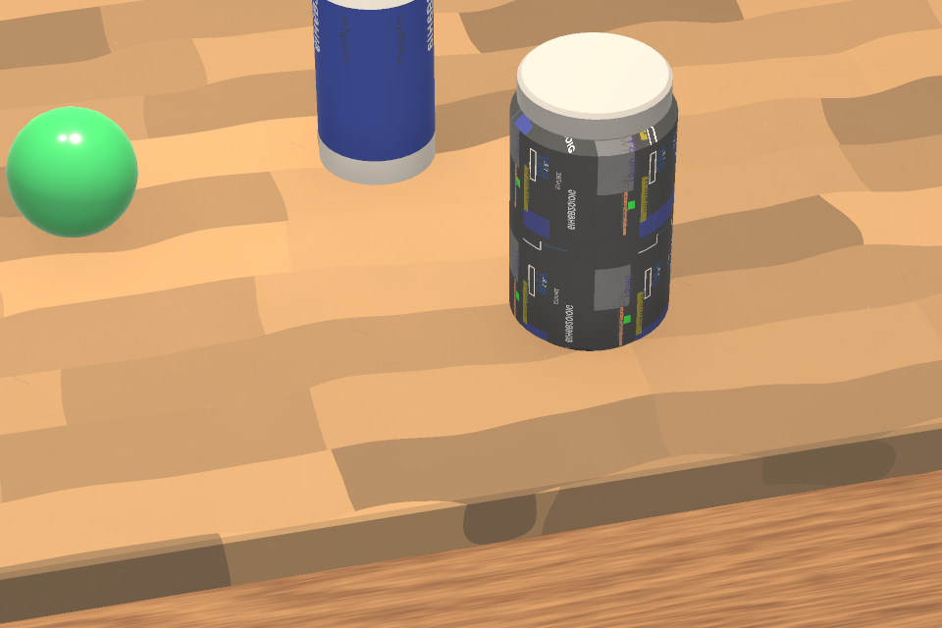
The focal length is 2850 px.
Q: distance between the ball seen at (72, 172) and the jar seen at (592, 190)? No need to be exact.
27 centimeters
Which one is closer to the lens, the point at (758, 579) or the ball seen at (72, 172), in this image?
the ball seen at (72, 172)
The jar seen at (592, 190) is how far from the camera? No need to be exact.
130 centimeters
